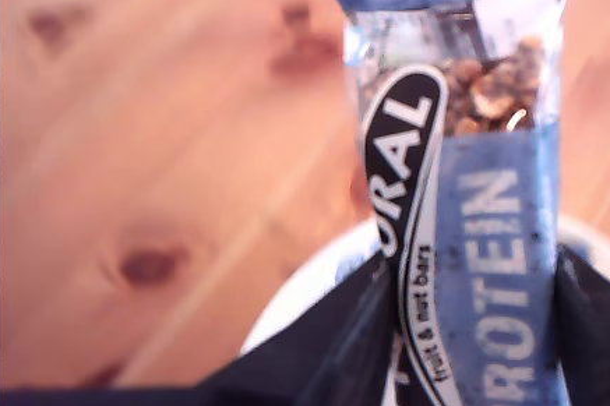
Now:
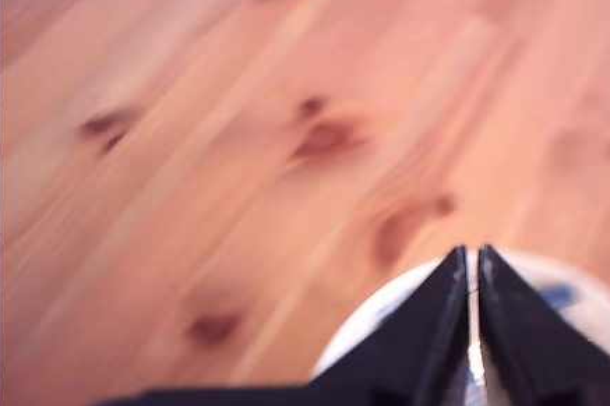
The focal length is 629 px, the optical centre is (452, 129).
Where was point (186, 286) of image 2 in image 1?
[125, 213]
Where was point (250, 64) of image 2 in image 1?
out of view
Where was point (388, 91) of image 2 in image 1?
hidden
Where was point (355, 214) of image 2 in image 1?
[334, 143]
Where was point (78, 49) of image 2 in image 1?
out of view
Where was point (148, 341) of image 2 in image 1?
[74, 273]
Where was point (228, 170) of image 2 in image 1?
[188, 82]
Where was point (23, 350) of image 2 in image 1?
out of view
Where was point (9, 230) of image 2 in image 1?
out of view
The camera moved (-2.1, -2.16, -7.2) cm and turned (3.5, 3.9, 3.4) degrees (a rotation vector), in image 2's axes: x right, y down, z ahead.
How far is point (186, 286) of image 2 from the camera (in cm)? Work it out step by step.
Same point in image 1: (125, 213)
Lens distortion: small
Without the rotation = (125, 213) rotated by (-3.5, -3.9, -3.4) degrees = (72, 278)
Disparity in x = 72 - 186 = -114 px
Pixels from centre = 72 - 452 = -380 px
Depth = (focal length * move right - pixels from centre * move ahead) / disparity = (629 * (-2.1) - (-380) * (-7.2)) / (-114) = (-1320.9 - 2736) / (-114) = -4056.9 / (-114) = 35.6 cm
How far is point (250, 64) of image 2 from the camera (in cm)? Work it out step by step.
Same point in image 1: out of view, so can't triangulate
Depth ≈ 43.1 cm
